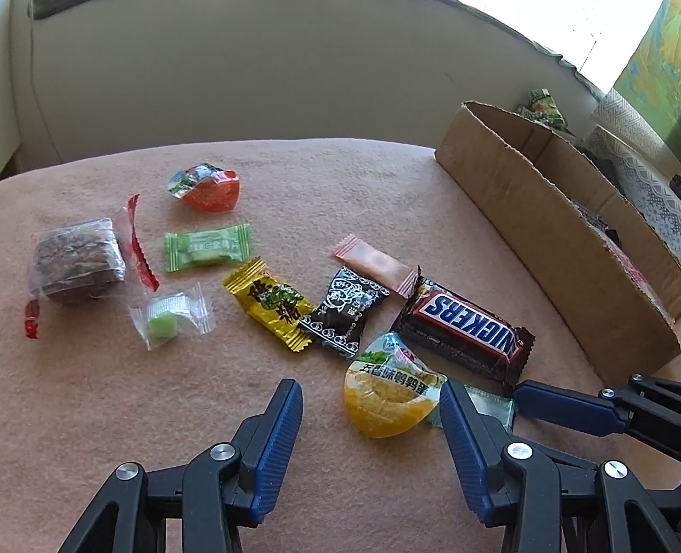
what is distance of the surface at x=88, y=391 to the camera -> 4.2 in.
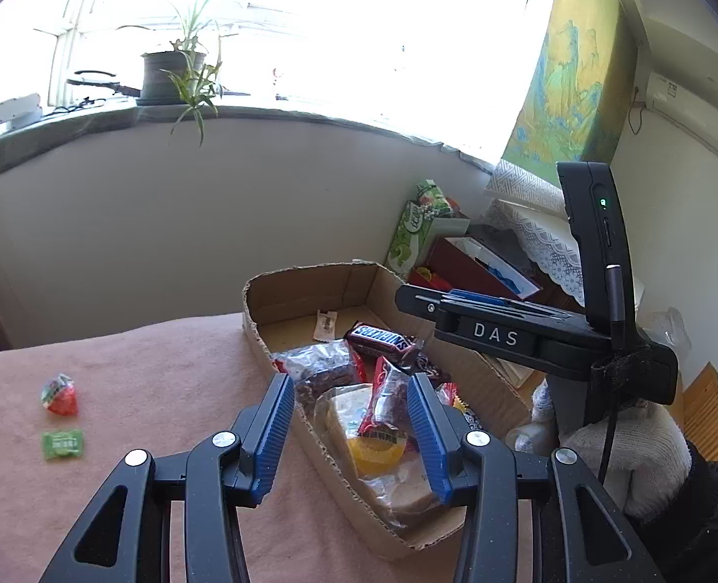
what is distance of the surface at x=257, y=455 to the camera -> 2.7 in.
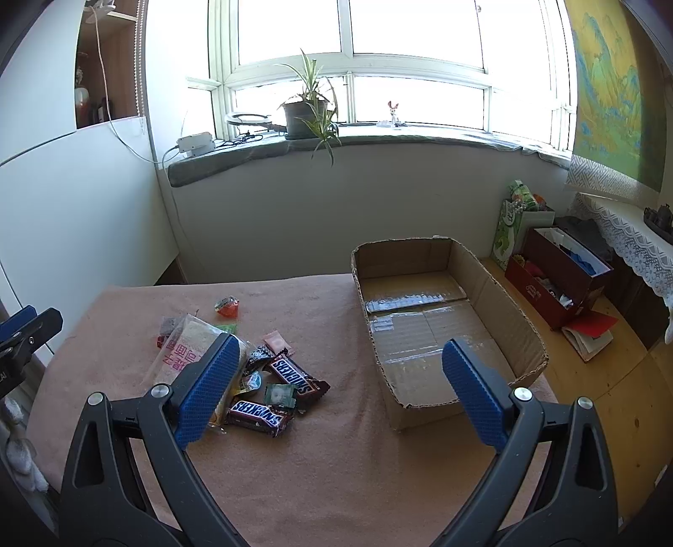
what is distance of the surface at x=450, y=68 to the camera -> 43.5 in.
